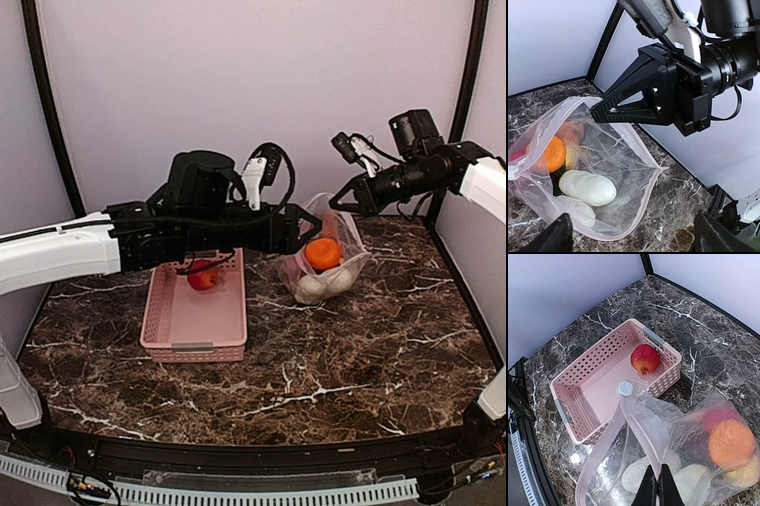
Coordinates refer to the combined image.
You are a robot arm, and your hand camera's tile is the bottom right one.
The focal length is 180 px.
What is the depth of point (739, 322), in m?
0.512
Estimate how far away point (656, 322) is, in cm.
55.9
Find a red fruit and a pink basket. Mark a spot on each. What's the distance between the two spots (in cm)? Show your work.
Red fruit: at (645, 358), depth: about 42.2 cm
Pink basket: at (591, 351), depth: about 45.4 cm
Difference in the image plane: about 15.0 cm
Depth difference = 45.4 - 42.2 = 3.2 cm
Distance = sqrt(difference in the image plane^2 + depth difference^2) = sqrt(15.0^2 + 3.2^2) = 15.3 cm
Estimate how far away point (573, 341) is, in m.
0.613
